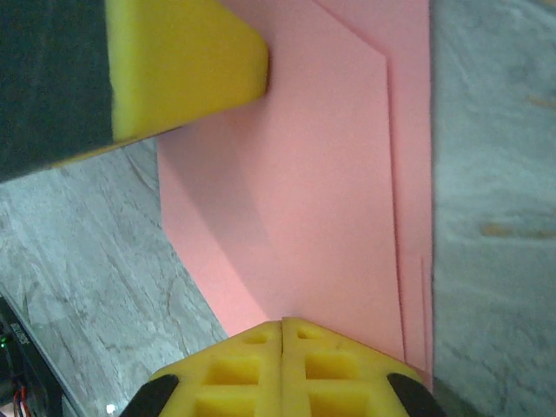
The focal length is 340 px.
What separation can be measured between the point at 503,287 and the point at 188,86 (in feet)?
0.235

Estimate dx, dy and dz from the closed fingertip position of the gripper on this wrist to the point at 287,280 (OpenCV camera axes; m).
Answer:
(0.001, -0.016, 0.000)

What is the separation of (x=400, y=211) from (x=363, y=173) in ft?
0.038

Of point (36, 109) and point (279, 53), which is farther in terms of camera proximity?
point (279, 53)

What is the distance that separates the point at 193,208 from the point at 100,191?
3.09 inches

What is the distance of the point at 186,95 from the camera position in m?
0.070

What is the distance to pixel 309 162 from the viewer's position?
8.3cm

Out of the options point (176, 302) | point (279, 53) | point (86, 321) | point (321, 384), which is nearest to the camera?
point (321, 384)

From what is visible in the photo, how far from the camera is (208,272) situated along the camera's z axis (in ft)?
0.385

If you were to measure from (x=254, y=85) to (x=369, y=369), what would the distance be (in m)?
0.068

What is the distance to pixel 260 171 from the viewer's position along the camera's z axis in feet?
0.311

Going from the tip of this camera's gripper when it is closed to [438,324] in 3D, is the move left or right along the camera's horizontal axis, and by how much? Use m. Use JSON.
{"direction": "right", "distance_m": 0.031}

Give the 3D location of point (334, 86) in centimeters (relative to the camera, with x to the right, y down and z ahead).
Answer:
(1.2, -2.8, 7.6)

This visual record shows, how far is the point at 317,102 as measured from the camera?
0.080m

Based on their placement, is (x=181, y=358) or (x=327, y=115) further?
(x=181, y=358)

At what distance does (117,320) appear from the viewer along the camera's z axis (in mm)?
177

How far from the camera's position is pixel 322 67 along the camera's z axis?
0.077m

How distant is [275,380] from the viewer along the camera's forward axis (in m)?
0.062

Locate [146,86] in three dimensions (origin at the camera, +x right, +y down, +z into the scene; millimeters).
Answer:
(-25, -23, 64)

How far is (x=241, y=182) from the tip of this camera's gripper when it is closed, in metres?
0.045

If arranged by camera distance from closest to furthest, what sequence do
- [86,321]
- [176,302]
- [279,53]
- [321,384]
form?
[321,384], [279,53], [176,302], [86,321]

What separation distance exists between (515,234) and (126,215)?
0.146 meters

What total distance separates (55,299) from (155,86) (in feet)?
0.823

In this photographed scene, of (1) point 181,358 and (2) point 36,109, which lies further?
(1) point 181,358

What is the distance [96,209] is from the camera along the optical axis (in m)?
0.175

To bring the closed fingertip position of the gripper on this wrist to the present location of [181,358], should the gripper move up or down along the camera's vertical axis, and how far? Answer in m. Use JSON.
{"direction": "down", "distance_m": 0.026}

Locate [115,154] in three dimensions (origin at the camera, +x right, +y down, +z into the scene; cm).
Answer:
(-7.4, -2.5, 15.3)
